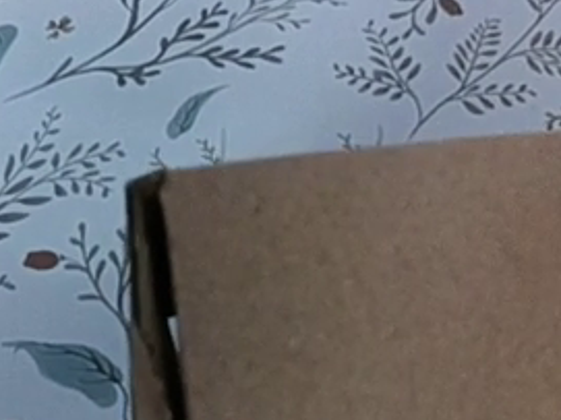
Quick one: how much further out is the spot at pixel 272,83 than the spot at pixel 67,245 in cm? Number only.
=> 3.2
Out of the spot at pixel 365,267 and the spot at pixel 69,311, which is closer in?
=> spot at pixel 365,267
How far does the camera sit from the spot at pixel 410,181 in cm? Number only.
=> 6.4
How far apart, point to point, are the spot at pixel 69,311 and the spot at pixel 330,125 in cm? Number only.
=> 8.9
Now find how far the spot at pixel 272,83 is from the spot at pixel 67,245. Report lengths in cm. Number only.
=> 7.8
